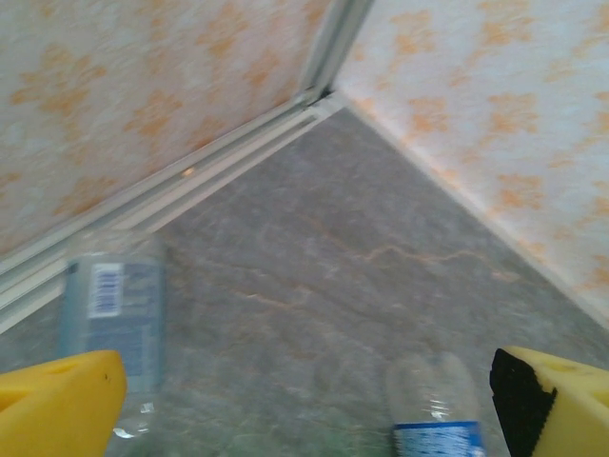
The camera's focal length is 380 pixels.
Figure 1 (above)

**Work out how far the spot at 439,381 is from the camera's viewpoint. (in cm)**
approximately 26 cm

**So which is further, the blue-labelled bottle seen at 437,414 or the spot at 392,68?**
the spot at 392,68

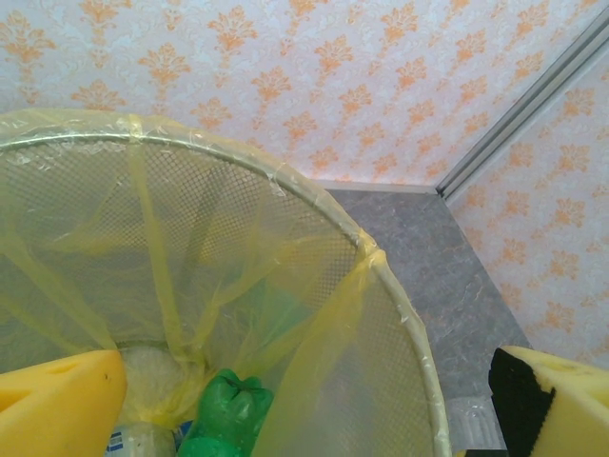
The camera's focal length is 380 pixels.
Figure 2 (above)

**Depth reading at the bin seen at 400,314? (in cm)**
approximately 20 cm

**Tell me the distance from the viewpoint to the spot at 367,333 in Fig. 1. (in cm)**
approximately 32 cm

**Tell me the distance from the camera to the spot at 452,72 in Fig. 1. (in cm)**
approximately 42 cm

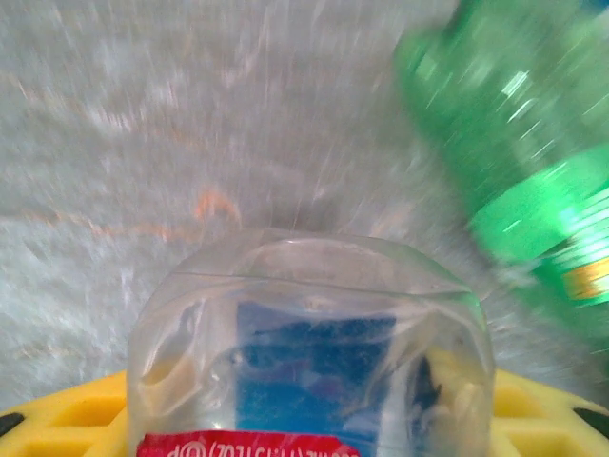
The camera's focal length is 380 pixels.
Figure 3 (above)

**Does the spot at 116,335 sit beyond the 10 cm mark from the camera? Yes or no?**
yes

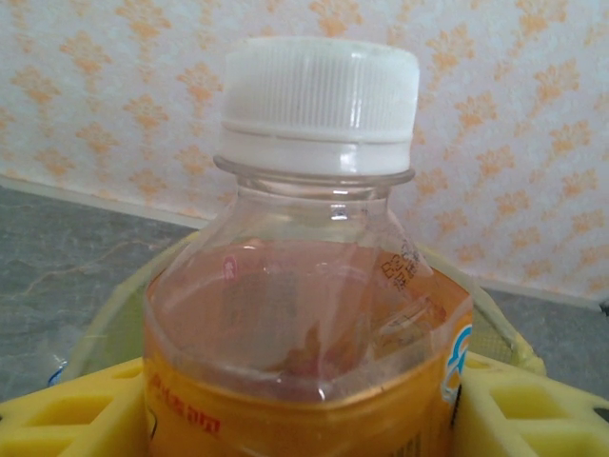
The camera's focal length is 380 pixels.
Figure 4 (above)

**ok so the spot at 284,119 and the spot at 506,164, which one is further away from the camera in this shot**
the spot at 506,164

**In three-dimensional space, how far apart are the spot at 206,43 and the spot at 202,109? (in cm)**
approximately 9 cm

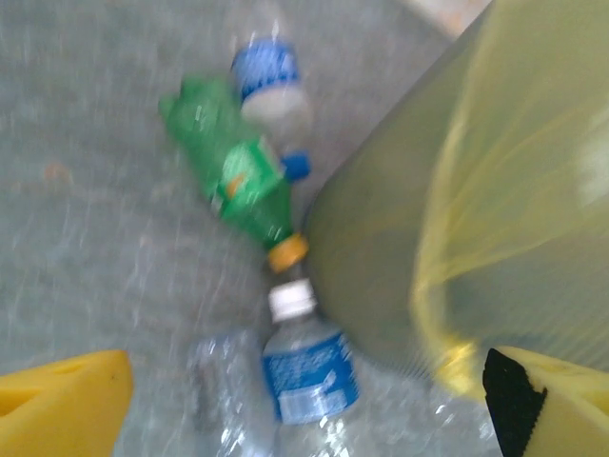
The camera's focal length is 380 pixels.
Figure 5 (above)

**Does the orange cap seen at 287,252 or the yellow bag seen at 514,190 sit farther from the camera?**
the orange cap

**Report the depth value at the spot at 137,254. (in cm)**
approximately 28 cm

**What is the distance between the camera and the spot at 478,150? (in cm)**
approximately 13 cm

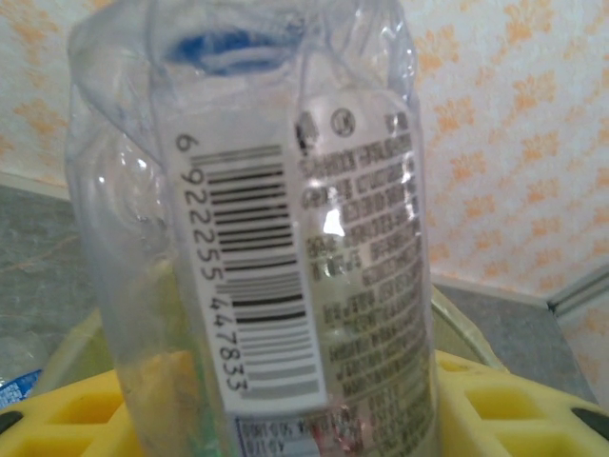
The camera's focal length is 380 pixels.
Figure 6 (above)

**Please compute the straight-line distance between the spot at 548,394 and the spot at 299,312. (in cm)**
approximately 5 cm

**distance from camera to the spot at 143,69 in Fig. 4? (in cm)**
approximately 47 cm

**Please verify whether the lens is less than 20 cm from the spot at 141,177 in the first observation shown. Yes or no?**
no

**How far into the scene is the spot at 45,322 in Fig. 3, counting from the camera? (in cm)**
approximately 16 cm

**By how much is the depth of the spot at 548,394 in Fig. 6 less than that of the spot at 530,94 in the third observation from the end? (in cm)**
41 cm

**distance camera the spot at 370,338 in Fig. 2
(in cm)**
approximately 21 cm

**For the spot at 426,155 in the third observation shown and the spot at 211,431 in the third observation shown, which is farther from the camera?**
the spot at 426,155 in the third observation shown

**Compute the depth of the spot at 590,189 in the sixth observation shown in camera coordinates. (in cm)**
approximately 58 cm

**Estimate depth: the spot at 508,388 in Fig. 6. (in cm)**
approximately 7 cm

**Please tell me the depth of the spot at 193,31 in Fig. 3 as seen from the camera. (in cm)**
approximately 16 cm

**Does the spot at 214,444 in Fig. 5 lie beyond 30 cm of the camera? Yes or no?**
no

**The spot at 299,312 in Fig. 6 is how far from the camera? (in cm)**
approximately 6 cm

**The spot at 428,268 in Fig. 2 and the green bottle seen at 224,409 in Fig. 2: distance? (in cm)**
approximately 47 cm

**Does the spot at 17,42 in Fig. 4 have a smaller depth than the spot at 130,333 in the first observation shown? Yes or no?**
no

